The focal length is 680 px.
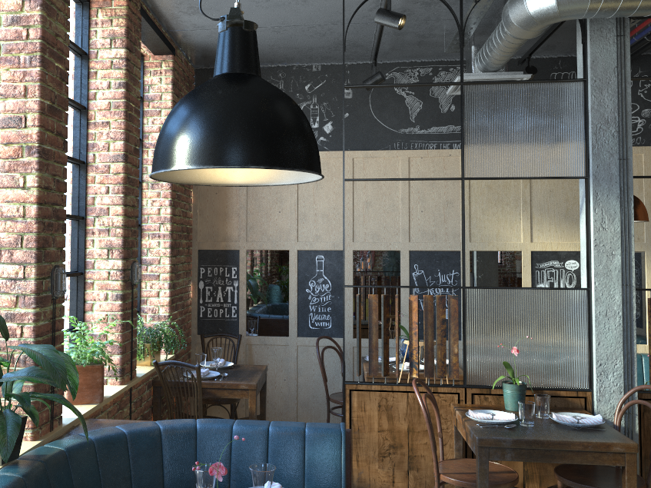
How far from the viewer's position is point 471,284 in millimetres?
6017

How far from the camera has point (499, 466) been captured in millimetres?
3955

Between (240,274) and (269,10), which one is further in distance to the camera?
(240,274)

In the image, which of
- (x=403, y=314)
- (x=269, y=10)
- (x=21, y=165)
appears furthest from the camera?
(x=403, y=314)

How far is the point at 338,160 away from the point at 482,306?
2242mm

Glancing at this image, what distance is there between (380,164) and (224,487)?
3.56 meters

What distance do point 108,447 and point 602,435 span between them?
242cm

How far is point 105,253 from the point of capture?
4036 millimetres

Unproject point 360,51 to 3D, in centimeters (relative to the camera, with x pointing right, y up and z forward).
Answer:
(29, 162, 574)

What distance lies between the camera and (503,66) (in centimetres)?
508

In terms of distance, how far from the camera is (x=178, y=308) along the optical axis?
5.52 meters

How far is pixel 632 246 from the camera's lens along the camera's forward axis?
421 cm

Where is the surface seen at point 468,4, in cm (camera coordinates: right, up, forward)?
(97, 163, 472)

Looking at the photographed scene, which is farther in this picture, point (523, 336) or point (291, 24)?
point (291, 24)

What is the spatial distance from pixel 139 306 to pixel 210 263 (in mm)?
968

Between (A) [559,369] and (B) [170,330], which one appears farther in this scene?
(B) [170,330]

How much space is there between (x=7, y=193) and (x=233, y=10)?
58.1 inches

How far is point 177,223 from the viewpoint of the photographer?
5.43 meters

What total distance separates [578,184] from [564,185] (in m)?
0.11

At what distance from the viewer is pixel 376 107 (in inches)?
238

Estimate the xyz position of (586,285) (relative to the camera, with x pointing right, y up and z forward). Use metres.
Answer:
(1.55, -0.24, 4.29)

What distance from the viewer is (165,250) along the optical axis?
5249 millimetres

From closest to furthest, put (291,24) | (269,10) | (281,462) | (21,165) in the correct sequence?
(21,165), (281,462), (269,10), (291,24)
